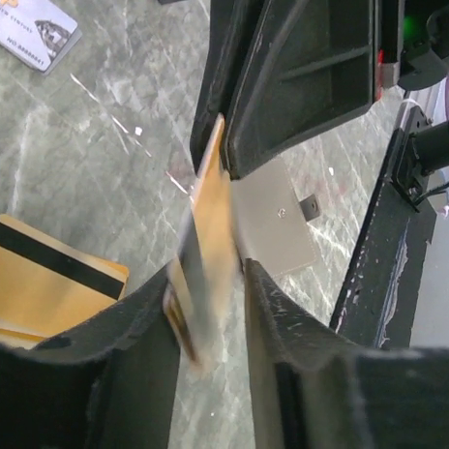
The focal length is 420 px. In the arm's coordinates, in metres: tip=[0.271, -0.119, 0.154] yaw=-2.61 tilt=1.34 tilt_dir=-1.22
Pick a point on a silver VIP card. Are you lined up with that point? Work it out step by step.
Silver VIP card: at (6, 9)
Where the gripper would land if lowered vertically: (77, 316)
Error right in the image ≈ -0.081 m
Error up in the image ≈ 0.194 m
Image right, in the arm's axes = (cos(yaw), sin(yaw)) = (cos(-2.61), sin(-2.61)) = (-0.862, -0.507)
Image up, in the arm's axes = (-sin(yaw), cos(yaw)) = (0.507, -0.862)
Move = error right × image right + error up × image up = -0.081 × (-0.862, -0.507) + 0.194 × (0.507, -0.862) = (0.168, -0.126) m
Target = tip + move = (0.271, -0.119) + (0.168, -0.126) = (0.439, -0.245) m
Length of the move = √(0.168² + (-0.126)²) = 0.210 m
Lined up (within 0.02 m)? 0.210 ≥ 0.02, so no
